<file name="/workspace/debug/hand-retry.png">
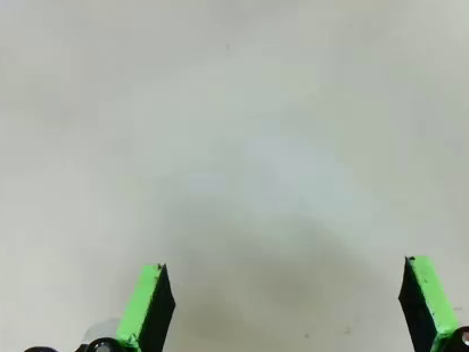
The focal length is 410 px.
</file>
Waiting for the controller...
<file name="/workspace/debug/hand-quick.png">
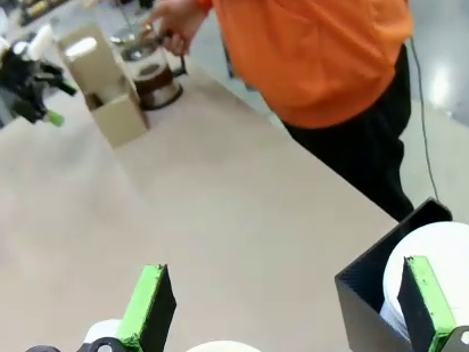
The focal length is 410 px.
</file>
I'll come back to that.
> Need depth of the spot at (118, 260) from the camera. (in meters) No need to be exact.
0.58 m
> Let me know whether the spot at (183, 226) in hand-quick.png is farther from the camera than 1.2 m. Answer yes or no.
no
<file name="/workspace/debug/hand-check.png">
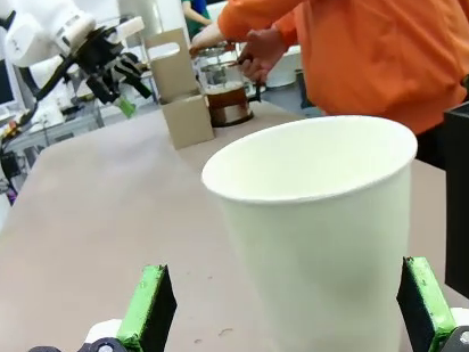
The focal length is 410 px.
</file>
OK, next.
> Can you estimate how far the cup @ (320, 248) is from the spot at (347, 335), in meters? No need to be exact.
0.05 m
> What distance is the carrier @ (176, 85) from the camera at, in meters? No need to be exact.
0.85 m
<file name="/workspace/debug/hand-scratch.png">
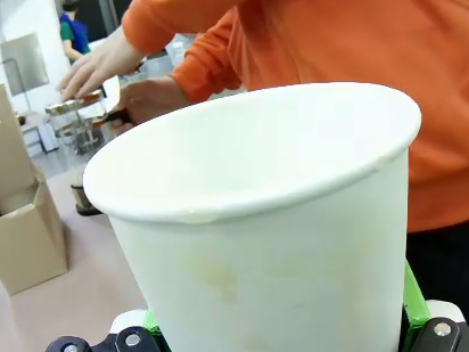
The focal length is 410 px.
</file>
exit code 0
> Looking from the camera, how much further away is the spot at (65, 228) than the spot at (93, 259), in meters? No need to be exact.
0.11 m
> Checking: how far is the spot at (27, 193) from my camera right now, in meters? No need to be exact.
0.50 m
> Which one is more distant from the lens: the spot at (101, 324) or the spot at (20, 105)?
the spot at (20, 105)
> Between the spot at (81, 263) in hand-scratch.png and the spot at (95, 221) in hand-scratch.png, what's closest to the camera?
the spot at (81, 263) in hand-scratch.png
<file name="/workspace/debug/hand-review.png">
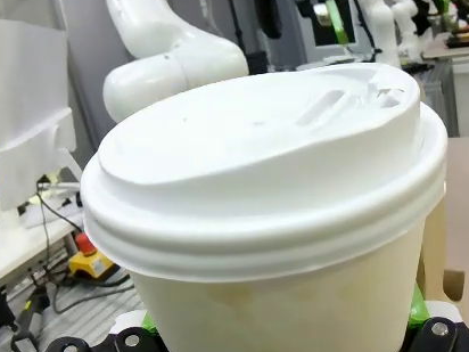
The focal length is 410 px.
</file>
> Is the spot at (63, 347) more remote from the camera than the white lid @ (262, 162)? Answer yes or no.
yes
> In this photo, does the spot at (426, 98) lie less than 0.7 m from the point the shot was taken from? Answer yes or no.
no
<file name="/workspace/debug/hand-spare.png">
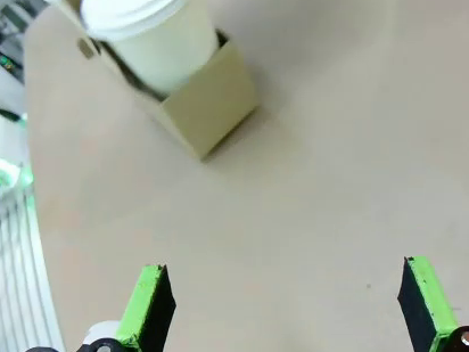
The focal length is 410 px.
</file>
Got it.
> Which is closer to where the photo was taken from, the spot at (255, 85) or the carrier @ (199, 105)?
the carrier @ (199, 105)
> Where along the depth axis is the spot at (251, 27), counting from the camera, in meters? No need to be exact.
0.46 m
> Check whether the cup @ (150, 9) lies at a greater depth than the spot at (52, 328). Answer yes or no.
no
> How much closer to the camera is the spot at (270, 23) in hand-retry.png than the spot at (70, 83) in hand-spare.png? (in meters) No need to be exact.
0.34 m
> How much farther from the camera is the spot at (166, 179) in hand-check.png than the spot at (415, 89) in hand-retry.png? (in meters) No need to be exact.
0.39 m
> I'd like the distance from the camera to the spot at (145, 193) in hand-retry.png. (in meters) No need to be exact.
0.25 m
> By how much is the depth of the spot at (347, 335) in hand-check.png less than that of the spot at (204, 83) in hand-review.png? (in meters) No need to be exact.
0.51 m
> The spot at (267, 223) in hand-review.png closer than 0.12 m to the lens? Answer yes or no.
yes
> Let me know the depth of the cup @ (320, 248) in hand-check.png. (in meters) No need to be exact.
0.13 m
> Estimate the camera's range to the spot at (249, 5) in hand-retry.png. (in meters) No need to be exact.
0.26 m
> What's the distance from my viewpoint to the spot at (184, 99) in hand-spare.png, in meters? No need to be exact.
0.34 m
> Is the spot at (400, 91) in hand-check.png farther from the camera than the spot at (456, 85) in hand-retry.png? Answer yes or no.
yes
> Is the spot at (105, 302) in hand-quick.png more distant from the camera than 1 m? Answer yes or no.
no
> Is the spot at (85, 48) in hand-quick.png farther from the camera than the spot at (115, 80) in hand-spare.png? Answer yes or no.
yes
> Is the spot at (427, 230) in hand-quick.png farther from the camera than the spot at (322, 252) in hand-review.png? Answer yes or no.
yes
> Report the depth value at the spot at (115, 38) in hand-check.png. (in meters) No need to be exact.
0.74 m
